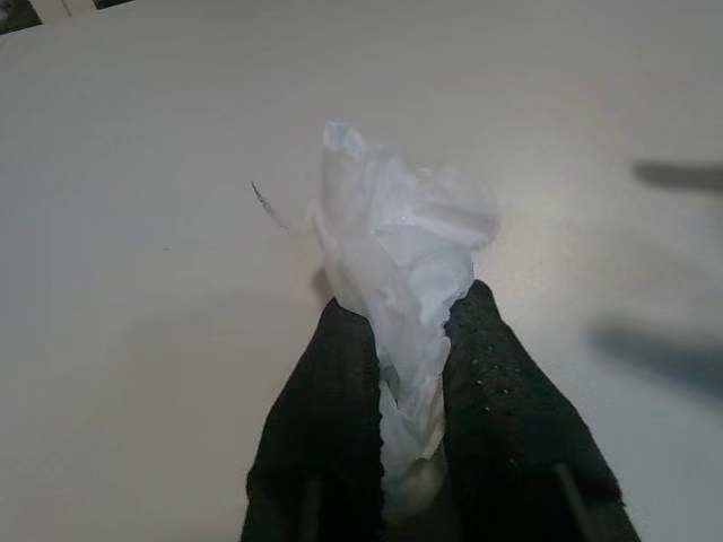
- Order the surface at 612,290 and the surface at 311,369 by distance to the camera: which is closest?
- The surface at 311,369
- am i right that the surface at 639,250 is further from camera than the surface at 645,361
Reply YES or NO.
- YES
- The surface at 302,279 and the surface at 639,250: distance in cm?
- 10.7 cm
